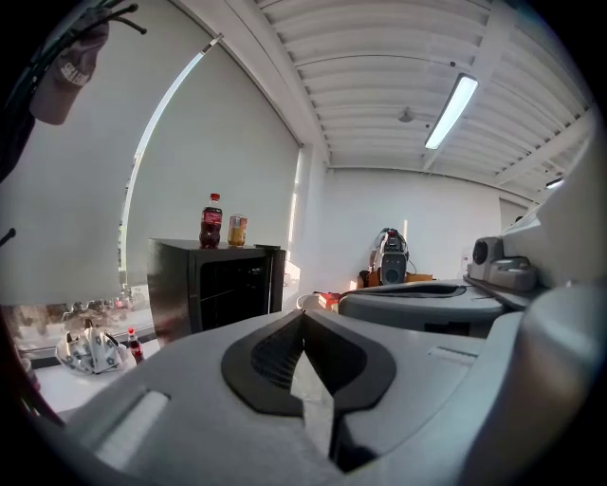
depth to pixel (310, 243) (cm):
228.4
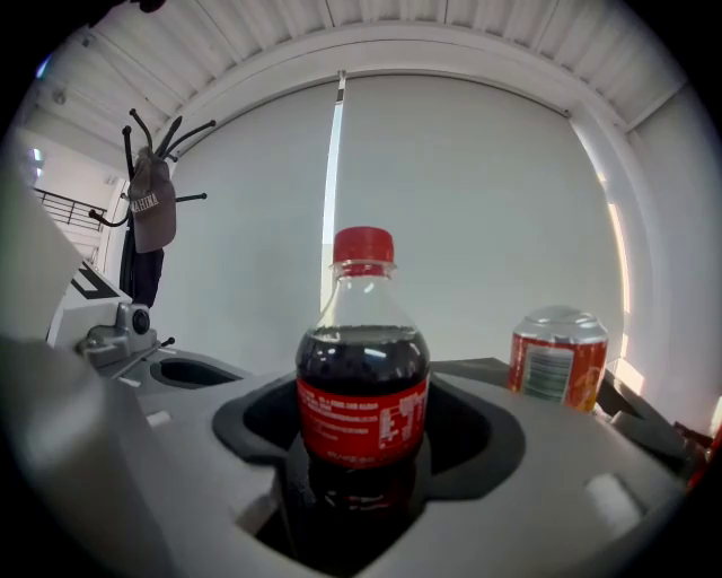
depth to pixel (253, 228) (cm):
65.0
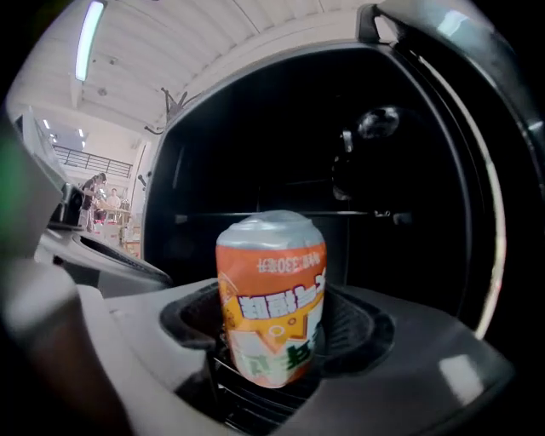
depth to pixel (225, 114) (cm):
15.1
